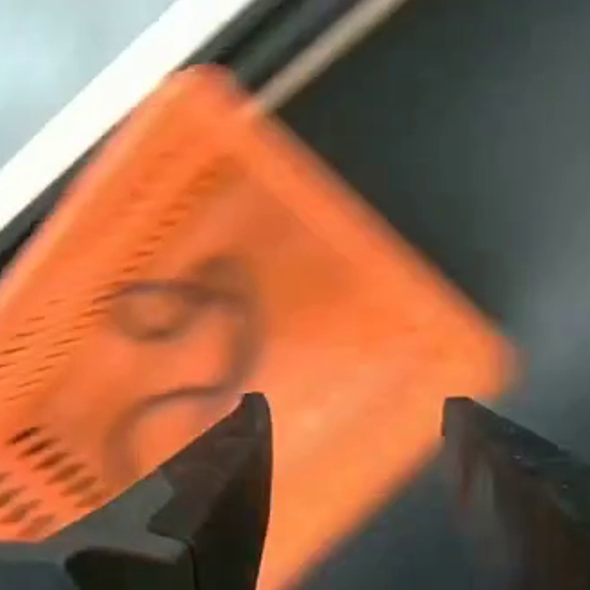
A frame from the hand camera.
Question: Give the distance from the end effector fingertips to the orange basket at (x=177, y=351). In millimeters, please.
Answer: 122 millimeters.

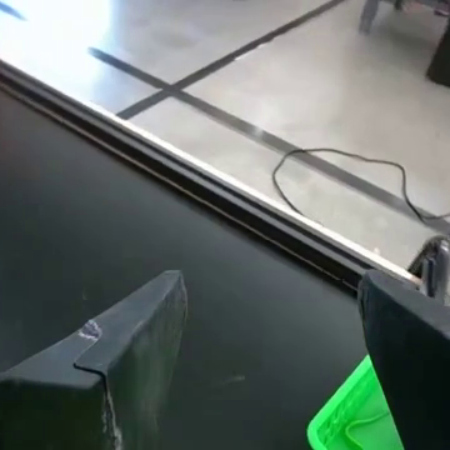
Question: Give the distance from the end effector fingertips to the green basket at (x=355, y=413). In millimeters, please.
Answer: 193 millimeters.

